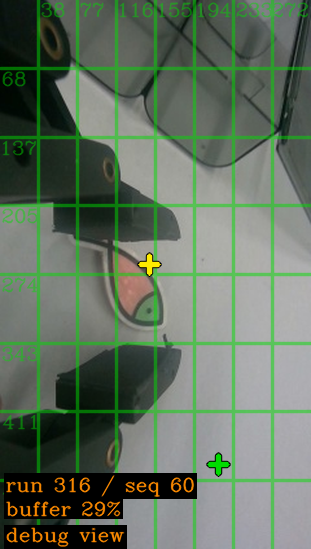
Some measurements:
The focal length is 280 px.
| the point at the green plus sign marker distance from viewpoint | 128 millimeters. |
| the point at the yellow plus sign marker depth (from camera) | 133 millimeters. |
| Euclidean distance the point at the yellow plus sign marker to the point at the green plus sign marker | 97 millimeters. |
